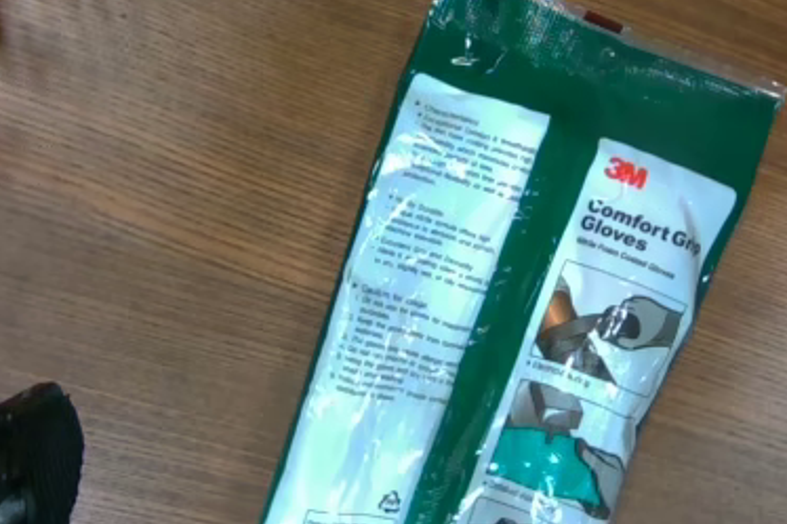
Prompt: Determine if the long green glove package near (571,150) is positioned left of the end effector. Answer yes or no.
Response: No

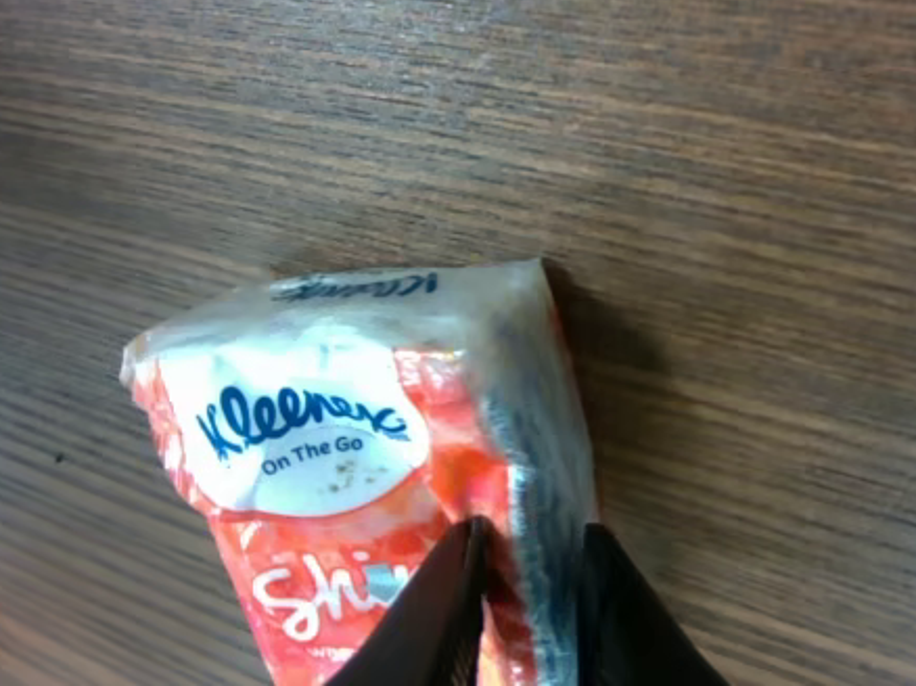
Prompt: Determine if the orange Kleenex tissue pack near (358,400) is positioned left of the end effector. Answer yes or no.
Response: Yes

